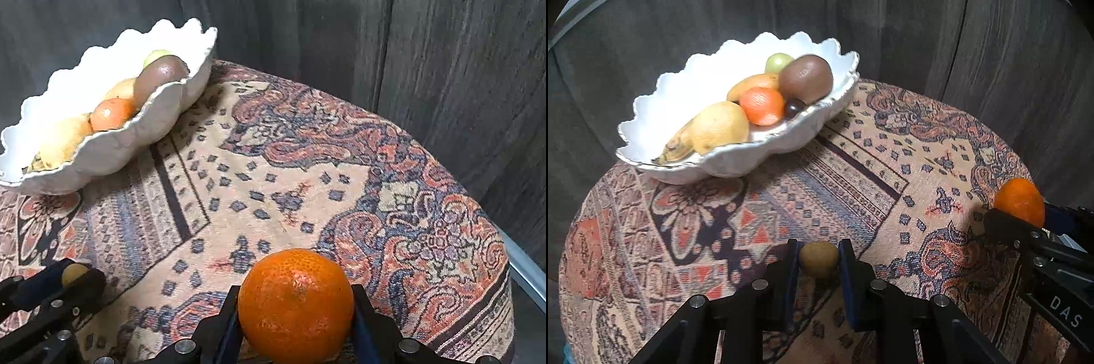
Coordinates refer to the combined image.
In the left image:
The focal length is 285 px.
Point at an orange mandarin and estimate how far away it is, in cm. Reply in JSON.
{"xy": [296, 306], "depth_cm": 8.8}
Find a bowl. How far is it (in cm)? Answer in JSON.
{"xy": [99, 159], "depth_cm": 17.1}
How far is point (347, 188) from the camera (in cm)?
19.4
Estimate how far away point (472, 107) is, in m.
0.184
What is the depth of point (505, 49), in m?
0.129
